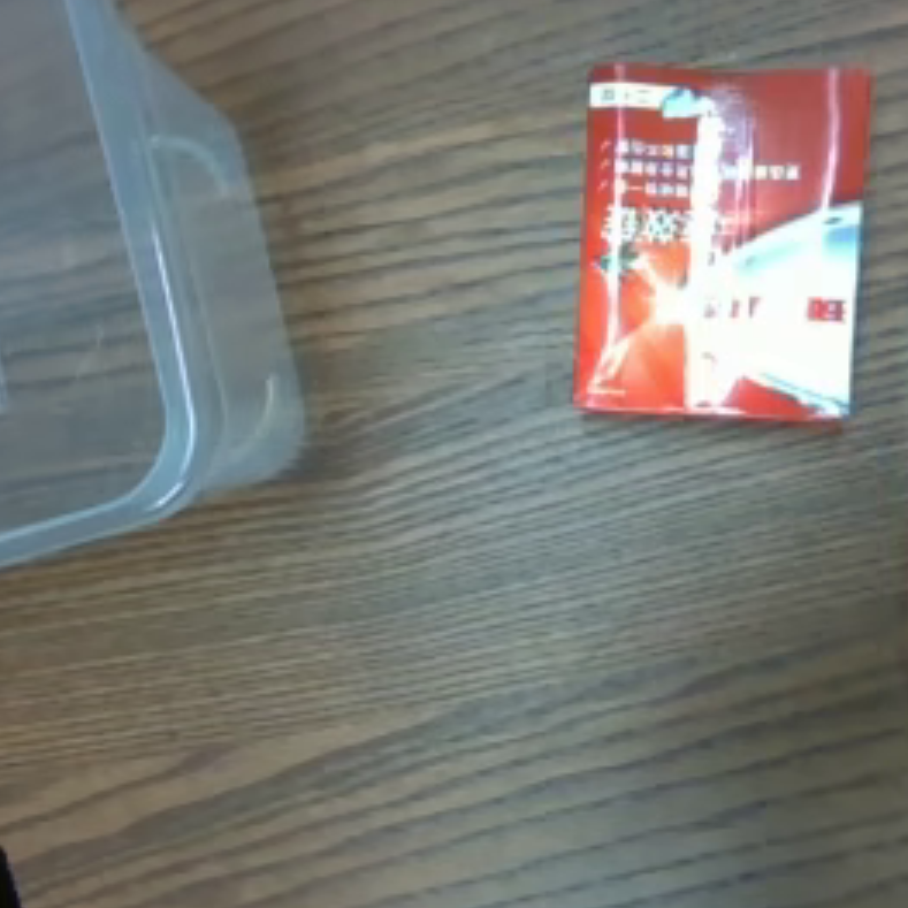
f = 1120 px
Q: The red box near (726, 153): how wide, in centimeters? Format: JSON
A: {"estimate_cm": 6.8}
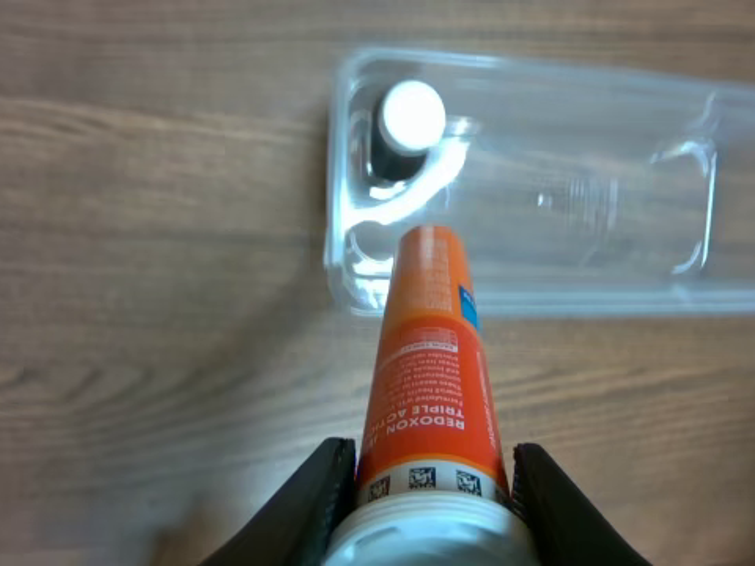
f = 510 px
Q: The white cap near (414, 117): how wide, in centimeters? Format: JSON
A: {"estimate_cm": 3.0}
